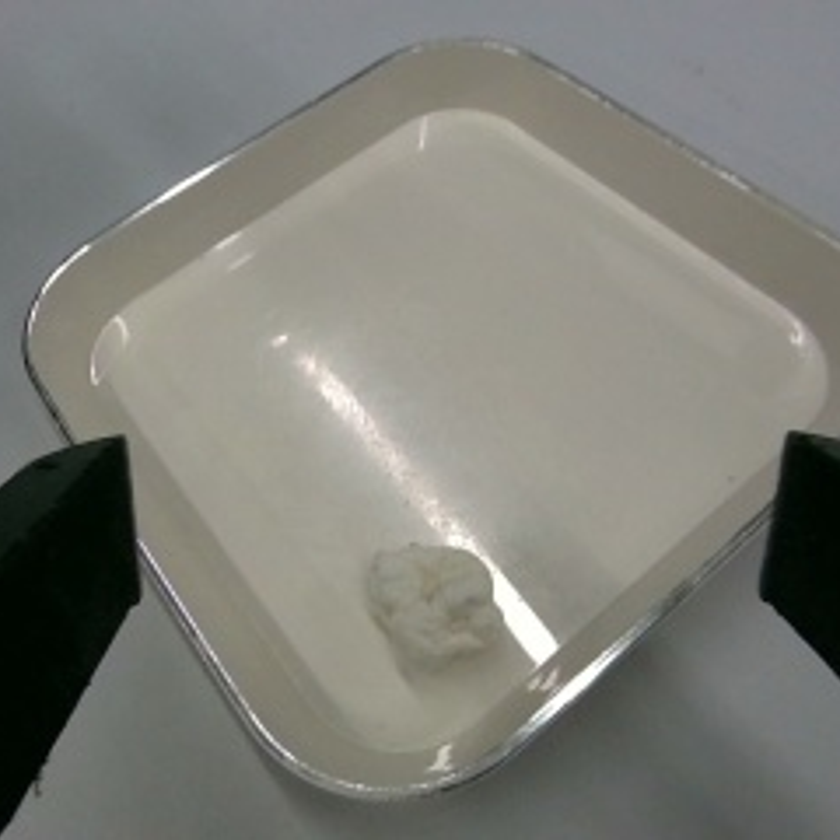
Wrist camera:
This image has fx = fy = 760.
(1) Across, is the plate bigger than 100 mm?
Solution: yep
(2) What's the distance from my viewpoint to the plate, in mm? Just the number.
Solution: 182
